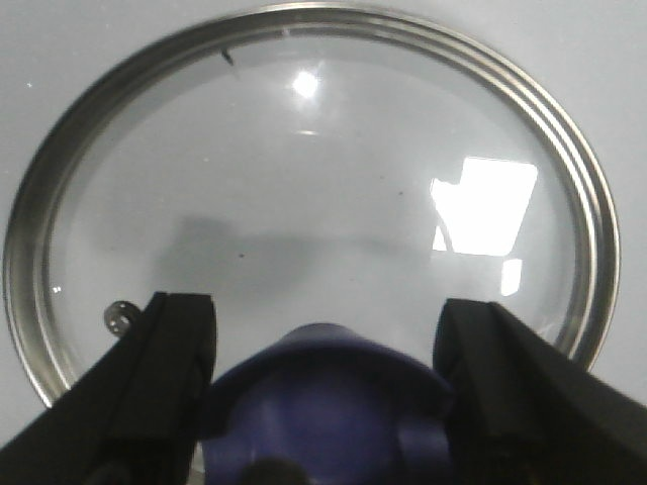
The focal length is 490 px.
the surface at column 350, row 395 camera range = 9.5 cm
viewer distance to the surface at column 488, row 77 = 13.4 cm
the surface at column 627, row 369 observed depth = 17.5 cm
